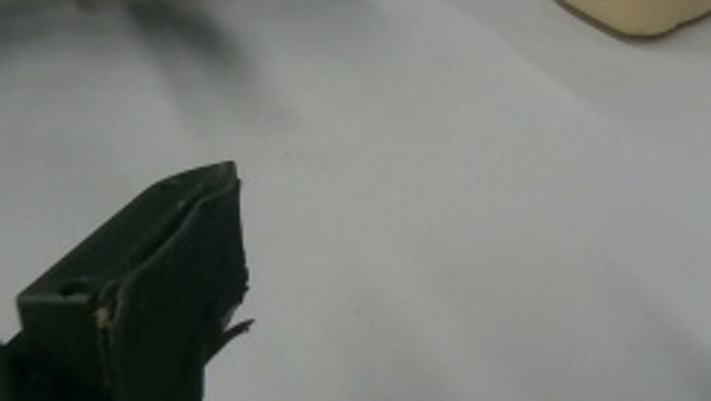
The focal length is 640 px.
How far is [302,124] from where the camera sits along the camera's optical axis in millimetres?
292

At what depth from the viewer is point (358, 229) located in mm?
242

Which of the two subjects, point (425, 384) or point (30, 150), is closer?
point (425, 384)

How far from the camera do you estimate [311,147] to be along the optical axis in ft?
0.915

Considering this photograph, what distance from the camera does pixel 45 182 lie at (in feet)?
0.947

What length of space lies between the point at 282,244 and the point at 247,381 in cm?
5.5

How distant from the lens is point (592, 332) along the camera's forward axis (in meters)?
0.195

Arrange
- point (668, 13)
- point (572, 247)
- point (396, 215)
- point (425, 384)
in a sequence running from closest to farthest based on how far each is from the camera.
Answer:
point (425, 384), point (572, 247), point (396, 215), point (668, 13)

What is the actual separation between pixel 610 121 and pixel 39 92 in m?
0.282

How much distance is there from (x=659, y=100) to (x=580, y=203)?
7.5 cm

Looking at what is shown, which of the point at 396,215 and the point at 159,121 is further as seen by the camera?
the point at 159,121

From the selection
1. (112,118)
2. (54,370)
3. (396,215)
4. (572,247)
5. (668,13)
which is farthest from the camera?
(112,118)

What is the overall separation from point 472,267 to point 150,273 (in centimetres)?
16.2

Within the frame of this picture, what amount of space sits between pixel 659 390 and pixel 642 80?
6.16 inches

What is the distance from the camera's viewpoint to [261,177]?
10.65 inches

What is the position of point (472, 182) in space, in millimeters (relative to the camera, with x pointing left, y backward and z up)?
(-47, -250, 7)

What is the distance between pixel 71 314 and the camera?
6.6cm

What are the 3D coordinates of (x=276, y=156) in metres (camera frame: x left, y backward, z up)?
(0.033, -0.278, 0.019)

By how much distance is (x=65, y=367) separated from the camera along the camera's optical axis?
68mm

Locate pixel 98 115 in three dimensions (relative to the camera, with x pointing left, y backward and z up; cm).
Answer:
(12.2, -32.0, 4.1)

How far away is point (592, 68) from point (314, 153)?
0.452 feet

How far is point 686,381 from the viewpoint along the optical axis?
0.588ft

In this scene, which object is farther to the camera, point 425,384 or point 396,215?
point 396,215
